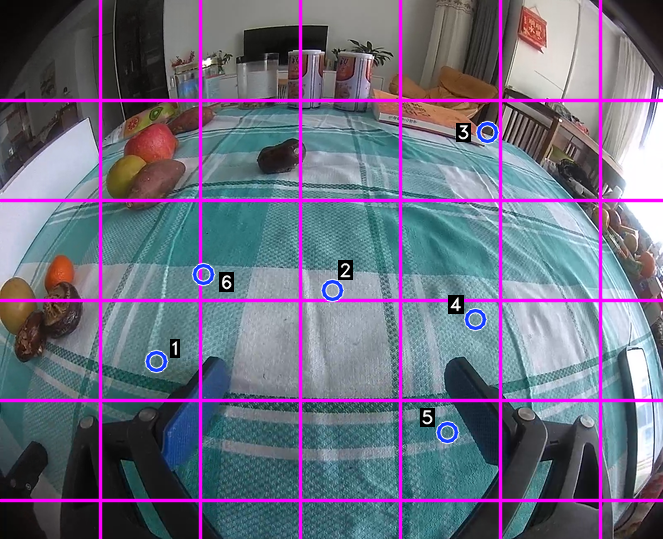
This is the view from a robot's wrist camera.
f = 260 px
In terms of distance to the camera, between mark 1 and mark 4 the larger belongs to mark 4.
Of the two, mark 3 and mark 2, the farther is mark 3.
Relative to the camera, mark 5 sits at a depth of 9.7 centimetres.
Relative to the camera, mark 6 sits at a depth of 14.1 centimetres.
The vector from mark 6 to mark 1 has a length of 6.0 centimetres.
